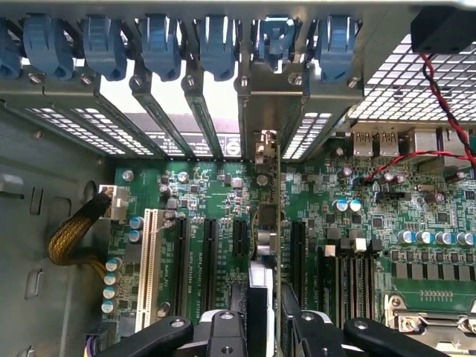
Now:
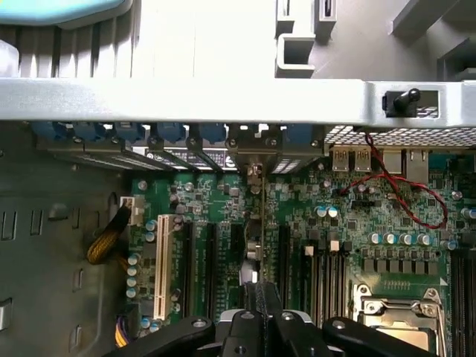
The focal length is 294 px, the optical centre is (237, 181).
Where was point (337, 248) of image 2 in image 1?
[363, 248]
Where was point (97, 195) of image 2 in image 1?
[70, 179]
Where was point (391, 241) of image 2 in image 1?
[427, 240]
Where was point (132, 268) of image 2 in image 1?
[110, 276]
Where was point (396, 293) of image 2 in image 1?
[437, 306]
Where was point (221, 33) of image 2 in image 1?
hidden
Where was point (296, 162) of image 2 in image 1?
[321, 123]
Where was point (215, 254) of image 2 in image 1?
[213, 258]
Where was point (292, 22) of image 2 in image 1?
out of view
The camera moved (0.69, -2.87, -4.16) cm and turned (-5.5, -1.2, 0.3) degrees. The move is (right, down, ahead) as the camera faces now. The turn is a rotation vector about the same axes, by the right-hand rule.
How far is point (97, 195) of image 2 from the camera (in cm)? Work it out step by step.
In image 1: (70, 179)
Lens distortion: small
Corrected for the turn = (70, 179) rotated by (5.5, 1.2, -0.3) degrees = (77, 152)
Parallax in y = 152 - 195 = -43 px
Pixels from centre = 152 - 181 = -29 px
Depth = (focal length × move down - pixels from centre × move ahead) / parallax = (294 × (-2.87) - (-29) × (-4.16)) / (-43) = (-843.78 - 120.64) / (-43) = -964.42 / (-43) = 22.4 cm
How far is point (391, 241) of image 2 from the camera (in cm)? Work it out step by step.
In image 1: (427, 240)
Lens distortion: small
Corrected for the turn = (427, 240) rotated by (5.5, 1.2, -0.3) degrees = (433, 211)
Parallax in x = 433 - 391 = 42 px
Pixels from centre = 433 - 237 = 196 px
Depth = (focal length × move right - pixels from centre × move ahead) / parallax = (294 × 0.69 - 196 × (-4.16)) / 42 = (202.86 - (-815.36)) / 42 = 1018.22 / 42 = 24.2 cm
